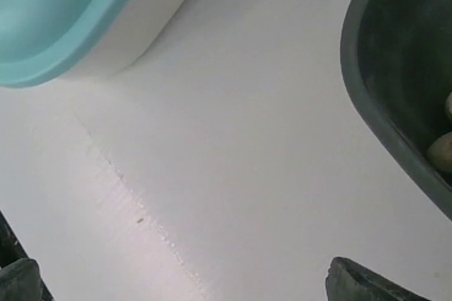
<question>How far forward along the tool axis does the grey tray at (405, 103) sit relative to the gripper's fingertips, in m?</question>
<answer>Roughly 0.139m.</answer>
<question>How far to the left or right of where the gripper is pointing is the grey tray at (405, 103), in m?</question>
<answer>Right: 0.128m.</answer>
